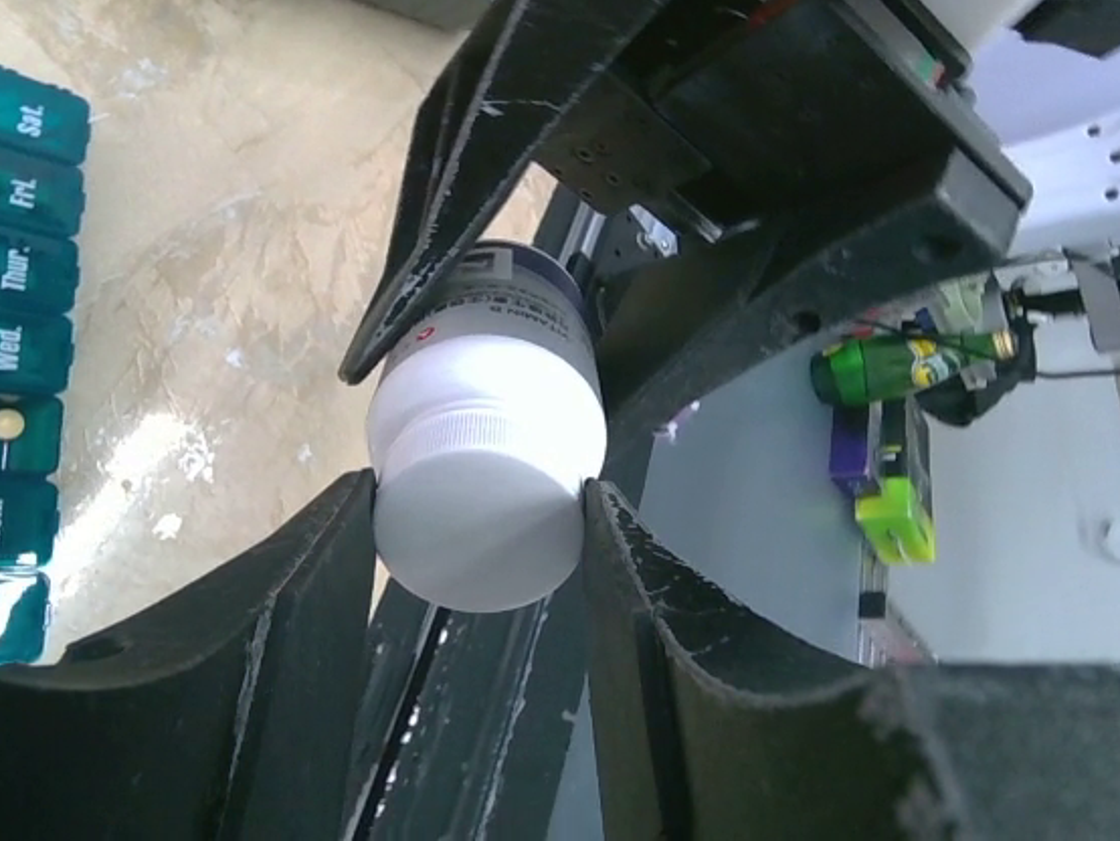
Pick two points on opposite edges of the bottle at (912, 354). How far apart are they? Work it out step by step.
True size ≈ 5.5 cm
Edges: (909, 336), (918, 390)
Size in the image = √((918 - 909)² + (390 - 336)²) = 55 px
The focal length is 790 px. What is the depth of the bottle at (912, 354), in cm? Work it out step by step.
Distance from the camera = focal length × true size / size in the image = 790 × 5.5 / 55 = 79.0 cm
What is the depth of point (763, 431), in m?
0.723
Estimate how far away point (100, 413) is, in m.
0.296
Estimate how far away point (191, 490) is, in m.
0.317
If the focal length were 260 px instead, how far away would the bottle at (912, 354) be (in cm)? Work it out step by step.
Distance from the camera = focal length × true size / size in the image = 260 × 5.5 / 55 = 26.0 cm
